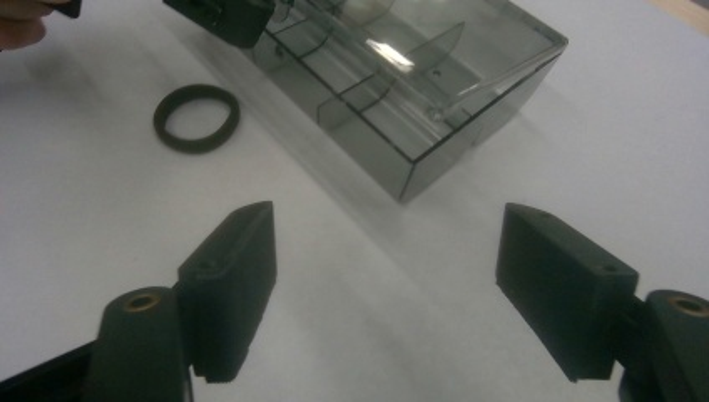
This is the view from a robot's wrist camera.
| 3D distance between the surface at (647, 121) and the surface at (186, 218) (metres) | 0.294 |
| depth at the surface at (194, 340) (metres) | 0.065 |
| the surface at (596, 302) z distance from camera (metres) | 0.067 |
